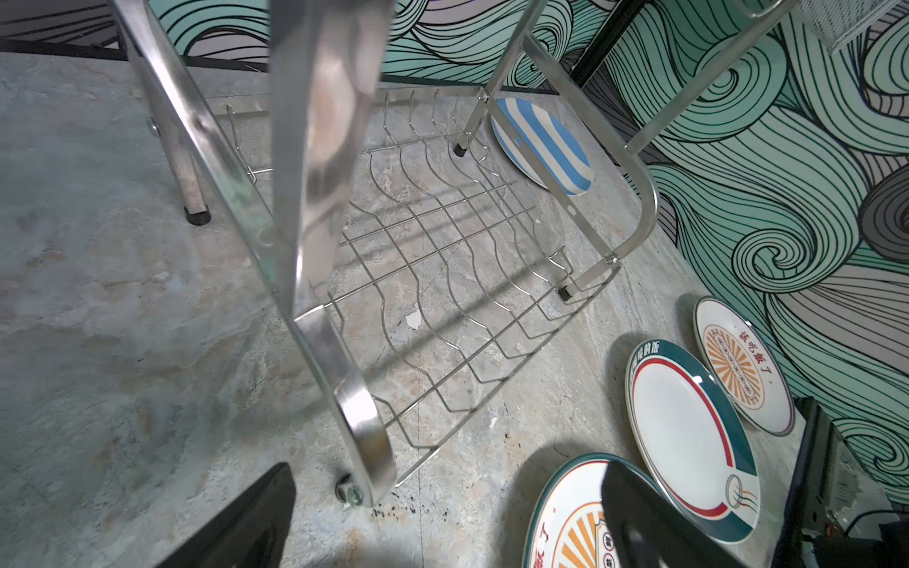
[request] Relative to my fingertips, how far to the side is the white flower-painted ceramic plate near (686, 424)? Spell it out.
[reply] twelve inches to the right
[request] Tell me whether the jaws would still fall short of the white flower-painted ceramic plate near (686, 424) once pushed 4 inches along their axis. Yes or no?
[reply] yes
